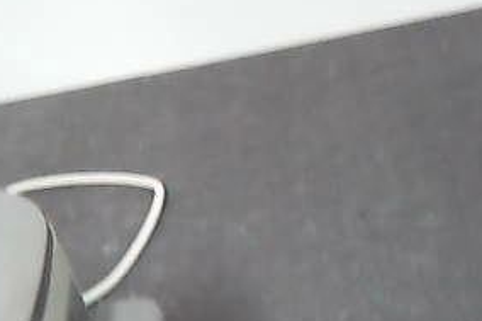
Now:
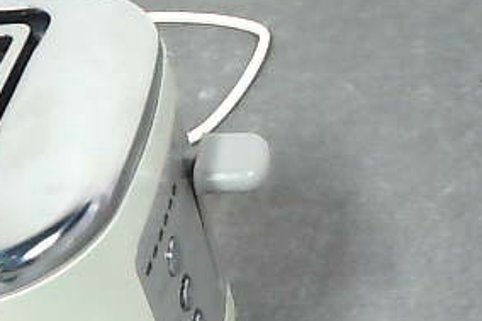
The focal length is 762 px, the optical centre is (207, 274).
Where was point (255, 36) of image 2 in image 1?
[150, 191]
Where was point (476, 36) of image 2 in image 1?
[349, 174]
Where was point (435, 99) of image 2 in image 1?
[320, 234]
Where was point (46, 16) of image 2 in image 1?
out of view
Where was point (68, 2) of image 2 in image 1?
out of view
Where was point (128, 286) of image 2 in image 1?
out of view
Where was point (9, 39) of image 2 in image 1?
out of view
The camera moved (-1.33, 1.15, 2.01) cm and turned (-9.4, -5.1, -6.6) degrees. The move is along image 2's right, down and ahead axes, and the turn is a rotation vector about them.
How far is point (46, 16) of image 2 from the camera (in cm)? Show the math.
Same point in image 1: out of view, so can't triangulate
Depth by eye ≈ 29.2 cm
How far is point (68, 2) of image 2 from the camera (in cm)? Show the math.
Same point in image 1: out of view, so can't triangulate
Depth by eye ≈ 29.4 cm
